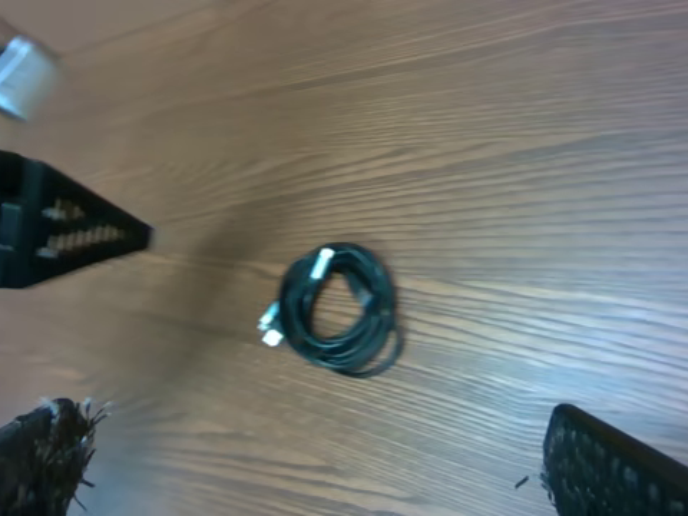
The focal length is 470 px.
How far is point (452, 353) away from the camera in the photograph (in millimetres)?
360

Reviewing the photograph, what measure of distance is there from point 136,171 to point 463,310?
497 mm

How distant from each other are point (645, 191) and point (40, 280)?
0.39 meters

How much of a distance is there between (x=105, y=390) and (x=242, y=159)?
12.60 inches

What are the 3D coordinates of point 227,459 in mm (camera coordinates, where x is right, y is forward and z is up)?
(-110, 430, -189)

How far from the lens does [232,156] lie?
54.5 centimetres

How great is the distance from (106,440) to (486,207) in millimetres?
479

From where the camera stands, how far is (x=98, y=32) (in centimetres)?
79.1

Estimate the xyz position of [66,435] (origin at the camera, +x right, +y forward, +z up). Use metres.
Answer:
(-0.050, 0.081, -0.032)

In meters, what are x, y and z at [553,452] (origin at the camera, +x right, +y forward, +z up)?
(0.042, 0.094, -0.039)

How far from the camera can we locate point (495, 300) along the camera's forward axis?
35.5cm

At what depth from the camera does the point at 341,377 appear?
15.66 inches

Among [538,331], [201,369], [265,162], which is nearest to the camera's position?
[538,331]

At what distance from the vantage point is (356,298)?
406mm

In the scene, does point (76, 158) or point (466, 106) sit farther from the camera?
point (76, 158)

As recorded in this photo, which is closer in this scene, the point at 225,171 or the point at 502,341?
the point at 502,341

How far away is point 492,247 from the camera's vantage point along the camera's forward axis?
1.205ft

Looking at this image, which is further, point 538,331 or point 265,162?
point 265,162

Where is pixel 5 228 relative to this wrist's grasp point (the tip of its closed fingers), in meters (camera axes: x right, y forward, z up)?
(-0.172, 0.137, 0.050)

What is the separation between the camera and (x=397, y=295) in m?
0.39

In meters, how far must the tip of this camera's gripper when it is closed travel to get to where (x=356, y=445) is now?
0.30

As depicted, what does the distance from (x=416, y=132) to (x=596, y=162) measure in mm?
152

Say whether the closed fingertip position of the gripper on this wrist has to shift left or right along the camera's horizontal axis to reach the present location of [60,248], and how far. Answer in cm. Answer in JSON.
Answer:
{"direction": "left", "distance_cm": 14.9}

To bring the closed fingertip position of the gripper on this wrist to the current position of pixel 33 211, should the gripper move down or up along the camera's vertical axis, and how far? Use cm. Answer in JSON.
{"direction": "up", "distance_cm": 5.8}

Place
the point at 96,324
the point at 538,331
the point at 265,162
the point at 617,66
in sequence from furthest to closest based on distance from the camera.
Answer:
1. the point at 96,324
2. the point at 265,162
3. the point at 617,66
4. the point at 538,331

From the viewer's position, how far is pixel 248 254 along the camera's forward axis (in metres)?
0.49

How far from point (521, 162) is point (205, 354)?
351 millimetres
